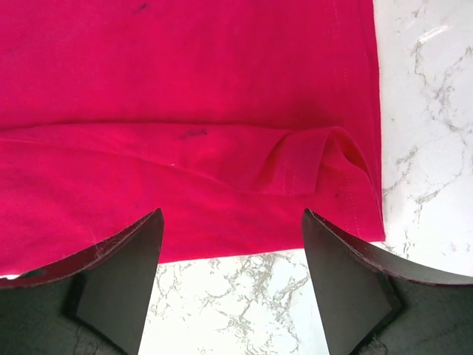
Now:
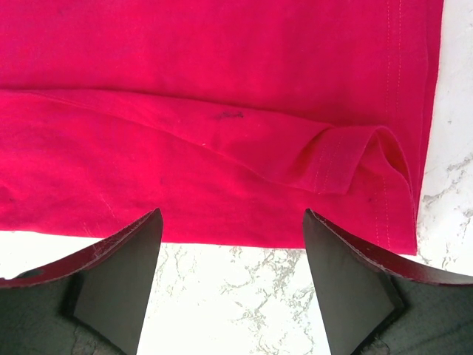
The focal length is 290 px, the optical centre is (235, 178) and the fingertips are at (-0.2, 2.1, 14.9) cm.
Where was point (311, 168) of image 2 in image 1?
[278, 173]
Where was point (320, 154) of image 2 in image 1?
[284, 159]
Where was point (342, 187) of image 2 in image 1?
[309, 187]
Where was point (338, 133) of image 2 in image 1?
[298, 137]
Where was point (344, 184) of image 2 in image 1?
[311, 184]
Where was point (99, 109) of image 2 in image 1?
[64, 144]
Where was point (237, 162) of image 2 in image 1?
[208, 177]
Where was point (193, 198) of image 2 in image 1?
[170, 218]
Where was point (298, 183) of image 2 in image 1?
[268, 188]
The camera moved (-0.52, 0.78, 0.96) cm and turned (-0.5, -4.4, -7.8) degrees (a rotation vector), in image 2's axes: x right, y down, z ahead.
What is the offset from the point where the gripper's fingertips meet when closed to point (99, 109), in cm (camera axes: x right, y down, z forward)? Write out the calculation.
Match in image 1: (64, 144)
Lens distortion: small
Corrected for the turn = (64, 144) rotated by (0.5, 4.4, 7.8) degrees = (99, 122)
Parallax in y = 122 − 109 = 13 px
Pixels from centre = 122 − 178 = -56 px
Depth = (focal length × move down − pixels from centre × move ahead) / parallax = (290 × 0.78 − (-56) × 0.96) / 13 = (226.2 − (-53.76)) / 13 = 279.96 / 13 = 21.5 cm
Right of the camera = (x − centre x) × depth / focal length = (99 − 235) × 21.5 / 290 = -10.1 cm
Down from the camera = (y − centre y) × depth / focal length = (109 − 178) × 21.5 / 290 = -5.1 cm
From the fingertips = (right, down, depth) − fingertips = (-10.1, -5.1, 21.5) − (-0.2, 2.1, 14.9) = (-9.9, -7.2, 6.6) cm
Between the fingers? no
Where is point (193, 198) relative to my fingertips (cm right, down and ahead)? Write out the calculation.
Match in image 1: (170, 218)
Lens distortion: small
Corrected for the turn = (170, 218) rotated by (0.5, 4.4, 7.8) degrees = (188, 207)
Parallax in y = 207 − 198 = 9 px, too small to triangulate
Estimated depth ≈ 22.7 cm
Right of the camera = (x − centre x) × depth / focal length = (193 − 235) × 22.7 / 290 = -3.3 cm
Down from the camera = (y − centre y) × depth / focal length = (198 − 178) × 22.7 / 290 = 1.6 cm
From the fingertips = (right, down, depth) − fingertips = (-3.3, 1.6, 22.7) − (-0.2, 2.1, 14.9) = (-3.1, -0.5, 7.8) cm
Between the fingers? no
